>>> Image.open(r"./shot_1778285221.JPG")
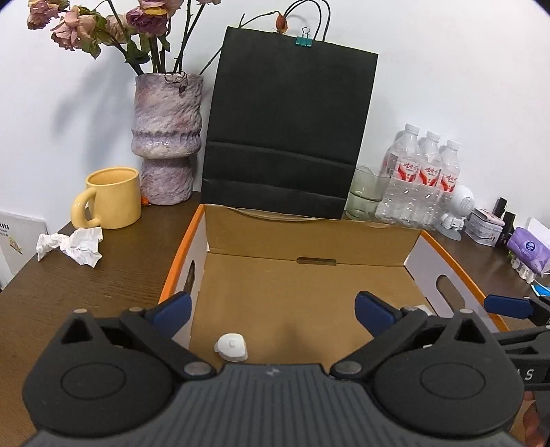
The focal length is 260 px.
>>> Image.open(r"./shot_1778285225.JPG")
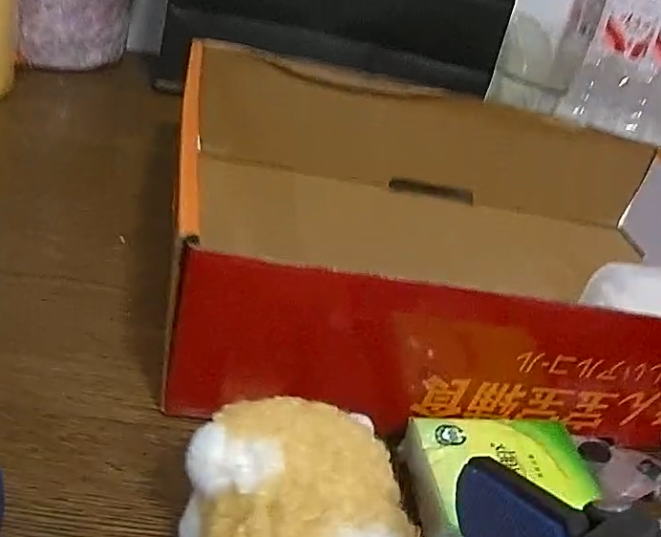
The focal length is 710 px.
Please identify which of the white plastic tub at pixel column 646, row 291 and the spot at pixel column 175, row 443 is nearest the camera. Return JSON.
{"estimate": "spot at pixel column 175, row 443"}
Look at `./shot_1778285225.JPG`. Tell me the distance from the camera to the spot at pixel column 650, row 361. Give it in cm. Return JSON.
{"estimate_cm": 25.5}
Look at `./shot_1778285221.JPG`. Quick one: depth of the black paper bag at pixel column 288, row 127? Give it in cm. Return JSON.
{"estimate_cm": 38.9}
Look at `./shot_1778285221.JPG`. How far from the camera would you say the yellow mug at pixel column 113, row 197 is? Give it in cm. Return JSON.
{"estimate_cm": 33.2}
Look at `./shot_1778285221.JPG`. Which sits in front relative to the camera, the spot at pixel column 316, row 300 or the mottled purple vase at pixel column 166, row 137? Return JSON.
{"estimate": "spot at pixel column 316, row 300"}
